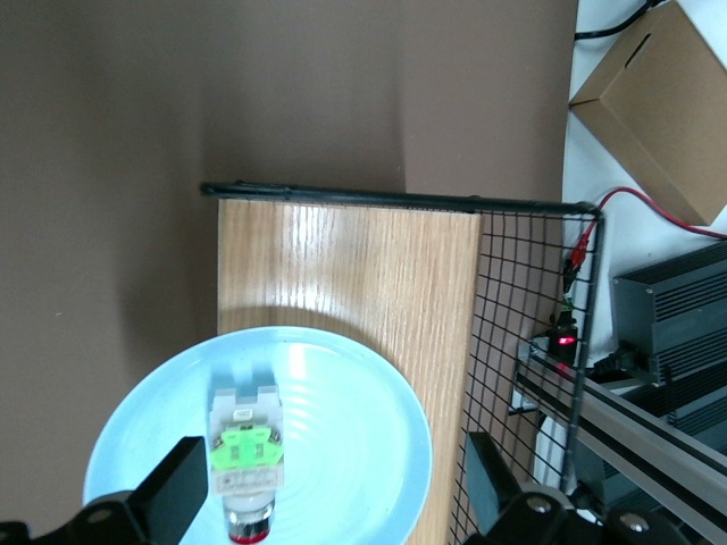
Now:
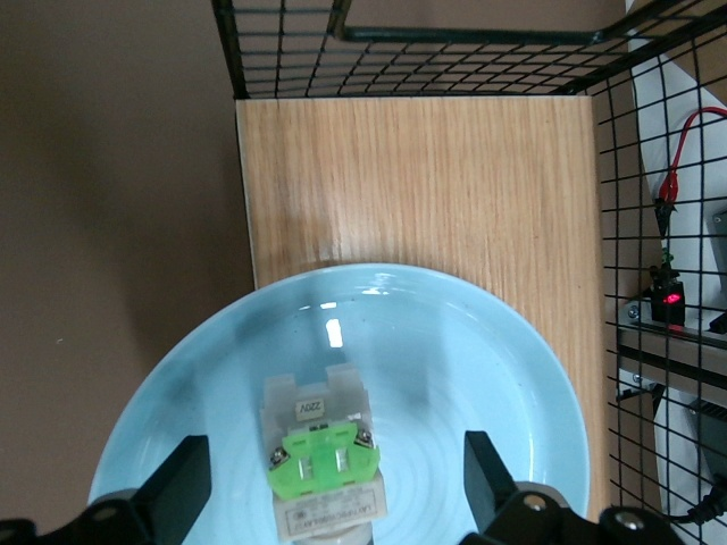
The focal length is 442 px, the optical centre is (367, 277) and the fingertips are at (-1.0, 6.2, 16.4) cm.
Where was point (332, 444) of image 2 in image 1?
[253, 440]
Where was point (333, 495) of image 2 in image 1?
[249, 471]
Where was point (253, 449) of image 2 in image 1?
[202, 434]
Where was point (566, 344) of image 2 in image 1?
[436, 385]
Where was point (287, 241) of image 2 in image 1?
[244, 298]
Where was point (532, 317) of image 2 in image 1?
[413, 365]
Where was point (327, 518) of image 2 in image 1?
[244, 484]
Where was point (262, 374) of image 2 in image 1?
[214, 386]
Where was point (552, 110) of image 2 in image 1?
[449, 223]
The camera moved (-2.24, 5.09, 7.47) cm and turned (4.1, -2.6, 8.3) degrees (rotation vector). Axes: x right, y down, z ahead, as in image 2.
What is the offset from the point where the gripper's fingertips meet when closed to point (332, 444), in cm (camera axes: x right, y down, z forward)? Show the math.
In image 1: (253, 440)
Lens distortion: small
Corrected for the turn = (253, 440) rotated by (-4.1, 2.6, -8.3) degrees = (298, 489)
Parallax in y = 489 - 444 = 45 px
Pixels from centre = 489 - 277 = 212 px
Depth = (focal length * move down - pixels from centre * move ahead) / parallax = (442 * 5.09 - 212 * 7.47) / 45 = (2249.78 - 1583.64) / 45 = 666.14 / 45 = 14.8 cm
Right of the camera = (x - centre x) * depth / focal length = (332 - 367) * 14.8 / 442 = -1.2 cm
Down from the camera = (y - centre y) * depth / focal length = (444 - 277) * 14.8 / 442 = 5.6 cm
From the fingertips = (right, down, depth) - fingertips = (-1.2, 5.6, 14.8) - (-1.0, 6.2, 16.4) = (-0.2, -0.6, -1.6) cm
Would the fingertips close on that exact spot? yes
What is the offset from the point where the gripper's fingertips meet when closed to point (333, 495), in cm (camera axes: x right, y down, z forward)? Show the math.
In image 1: (249, 471)
Lens distortion: small
Corrected for the turn = (249, 471) rotated by (-4.1, 2.6, -8.3) degrees = (299, 522)
Parallax in x = 299 - 333 = -34 px
Pixels from centre = 299 - 367 = -68 px
Depth = (focal length * move right - pixels from centre * move ahead) / parallax = (442 * (-2.24) - (-68) * 7.47) / (-34) = (-990.08 - (-507.96)) / (-34) = -482.12 / (-34) = 14.2 cm
Right of the camera = (x - centre x) * depth / focal length = (333 - 367) * 14.2 / 442 = -1.1 cm
Down from the camera = (y - centre y) * depth / focal length = (495 - 277) * 14.2 / 442 = 7.0 cm
From the fingertips = (right, down, depth) - fingertips = (-1.1, 7.0, 14.2) - (-1.0, 6.2, 16.4) = (-0.1, 0.8, -2.2) cm
Would the fingertips close on that exact spot? yes
